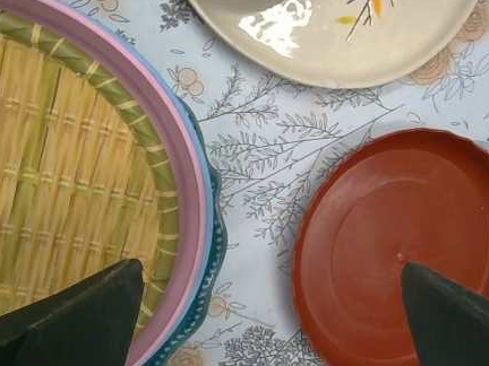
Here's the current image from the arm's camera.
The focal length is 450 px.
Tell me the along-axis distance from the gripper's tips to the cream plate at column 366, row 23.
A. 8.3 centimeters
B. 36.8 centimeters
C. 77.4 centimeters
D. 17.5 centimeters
D

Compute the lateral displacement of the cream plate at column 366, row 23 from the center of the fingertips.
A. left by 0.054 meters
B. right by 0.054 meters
B

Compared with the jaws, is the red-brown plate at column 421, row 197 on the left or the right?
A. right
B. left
A

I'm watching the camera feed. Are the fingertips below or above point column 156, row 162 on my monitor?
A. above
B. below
B

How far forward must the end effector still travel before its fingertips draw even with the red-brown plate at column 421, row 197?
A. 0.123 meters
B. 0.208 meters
A

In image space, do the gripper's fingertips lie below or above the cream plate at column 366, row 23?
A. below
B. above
A

